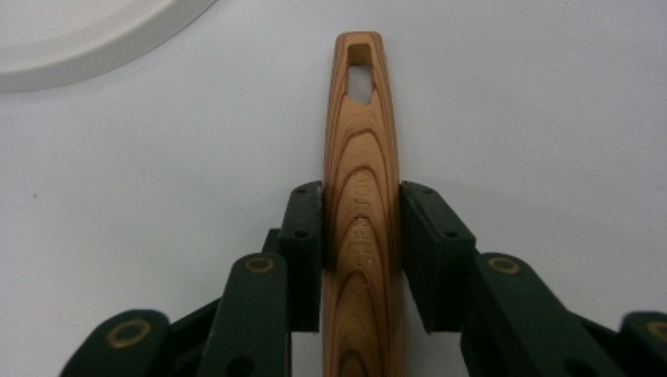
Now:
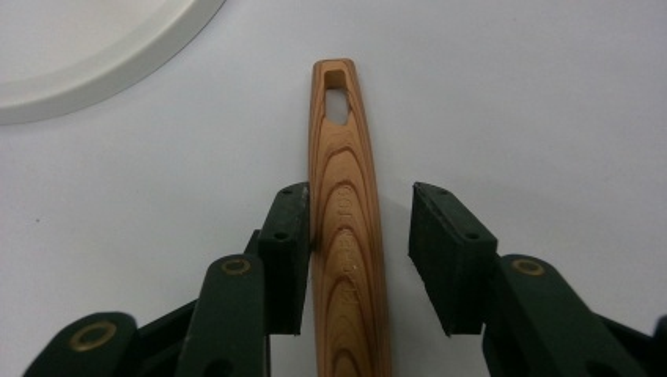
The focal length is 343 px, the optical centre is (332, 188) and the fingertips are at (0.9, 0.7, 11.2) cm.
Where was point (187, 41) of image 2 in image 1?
[200, 12]
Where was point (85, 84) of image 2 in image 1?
[90, 51]
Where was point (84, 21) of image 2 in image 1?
out of view
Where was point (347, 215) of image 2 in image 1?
[364, 203]
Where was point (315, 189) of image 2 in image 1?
[331, 173]
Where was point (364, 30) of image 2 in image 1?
[393, 3]
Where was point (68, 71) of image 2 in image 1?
[73, 37]
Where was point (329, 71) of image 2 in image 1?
[354, 44]
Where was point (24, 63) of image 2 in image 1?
[26, 25]
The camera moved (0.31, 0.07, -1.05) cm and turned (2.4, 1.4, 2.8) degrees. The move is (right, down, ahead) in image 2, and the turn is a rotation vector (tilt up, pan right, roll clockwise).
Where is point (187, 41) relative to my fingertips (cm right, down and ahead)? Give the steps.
Same point in image 1: (200, 12)
Lens distortion: small
Corrected for the turn = (200, 12) rotated by (-2.4, -1.4, -2.8) degrees = (185, 35)
Parallax in y = 35 − 41 = -6 px, too small to triangulate
Estimated depth ≈ 14.4 cm
Right of the camera = (x − centre x) × depth / focal length = (187 − 332) × 14.4 / 343 = -6.1 cm
Down from the camera = (y − centre y) × depth / focal length = (41 − 188) × 14.4 / 343 = -6.2 cm
From the fingertips = (right, down, depth) − fingertips = (-6.1, -6.2, 14.4) − (0.9, 0.7, 11.2) = (-7.0, -6.9, 3.2) cm
Between the fingers? no
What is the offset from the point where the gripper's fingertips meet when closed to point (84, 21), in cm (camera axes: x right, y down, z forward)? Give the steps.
Same point in image 1: out of view, so can't triangulate
Estimated depth ≈ 14.0 cm
Right of the camera ≈ -10.3 cm
Down from the camera ≈ -6.9 cm
From the fingertips = (right, down, depth) − fingertips = (-10.3, -6.9, 14.0) − (0.9, 0.7, 11.2) = (-11.2, -7.6, 2.8) cm
Between the fingers? no
